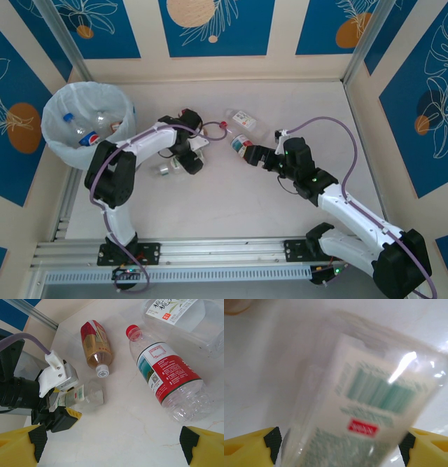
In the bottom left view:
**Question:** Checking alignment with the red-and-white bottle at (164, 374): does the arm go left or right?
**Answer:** I'd say right.

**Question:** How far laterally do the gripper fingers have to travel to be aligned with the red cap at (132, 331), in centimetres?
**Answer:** 4.2 cm to the right to line up with the red cap at (132, 331).

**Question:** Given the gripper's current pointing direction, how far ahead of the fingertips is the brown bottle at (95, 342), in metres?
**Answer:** About 0.284 m.

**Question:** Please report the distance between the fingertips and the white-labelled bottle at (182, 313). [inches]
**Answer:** Around 8.9 in to the white-labelled bottle at (182, 313).

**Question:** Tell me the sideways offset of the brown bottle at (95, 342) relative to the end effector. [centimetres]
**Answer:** 4.4 cm to the left, approximately.

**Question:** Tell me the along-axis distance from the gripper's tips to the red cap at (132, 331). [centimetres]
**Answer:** Roughly 24.8 cm.

